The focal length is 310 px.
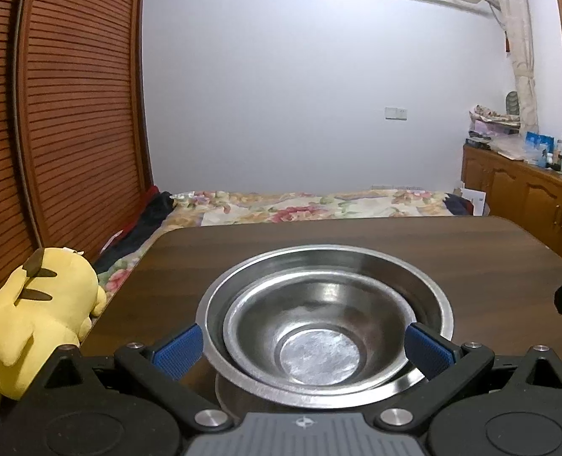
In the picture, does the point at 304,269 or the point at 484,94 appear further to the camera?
the point at 484,94

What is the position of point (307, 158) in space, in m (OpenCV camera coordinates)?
(0.185, -0.503, 2.242)

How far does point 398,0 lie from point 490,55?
85.9 cm

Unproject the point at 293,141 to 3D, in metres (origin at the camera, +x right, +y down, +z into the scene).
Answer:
(0.085, -0.621, 2.200)

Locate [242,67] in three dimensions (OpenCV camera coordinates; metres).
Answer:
(-0.287, -1.135, 2.005)

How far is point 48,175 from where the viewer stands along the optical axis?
706mm

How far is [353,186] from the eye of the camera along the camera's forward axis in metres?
2.307

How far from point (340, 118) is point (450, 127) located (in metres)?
0.878

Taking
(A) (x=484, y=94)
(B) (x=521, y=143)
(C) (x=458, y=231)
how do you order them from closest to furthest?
1. (C) (x=458, y=231)
2. (B) (x=521, y=143)
3. (A) (x=484, y=94)

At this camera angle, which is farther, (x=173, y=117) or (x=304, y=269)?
(x=173, y=117)

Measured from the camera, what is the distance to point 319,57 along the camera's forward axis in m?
1.972

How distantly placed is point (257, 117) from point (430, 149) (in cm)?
131.4

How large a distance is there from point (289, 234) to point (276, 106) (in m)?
1.830

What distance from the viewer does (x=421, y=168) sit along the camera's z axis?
2230 millimetres

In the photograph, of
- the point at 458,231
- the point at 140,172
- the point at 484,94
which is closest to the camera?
the point at 458,231

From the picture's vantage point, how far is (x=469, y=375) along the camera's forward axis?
2.70 inches

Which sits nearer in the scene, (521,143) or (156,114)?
(521,143)

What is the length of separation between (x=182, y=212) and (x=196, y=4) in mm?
1665

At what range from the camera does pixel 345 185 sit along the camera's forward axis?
7.576ft

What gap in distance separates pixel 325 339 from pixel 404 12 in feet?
8.095

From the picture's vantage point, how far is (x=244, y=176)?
2.300 metres

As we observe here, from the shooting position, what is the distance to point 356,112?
210.8 centimetres

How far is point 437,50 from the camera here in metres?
1.881
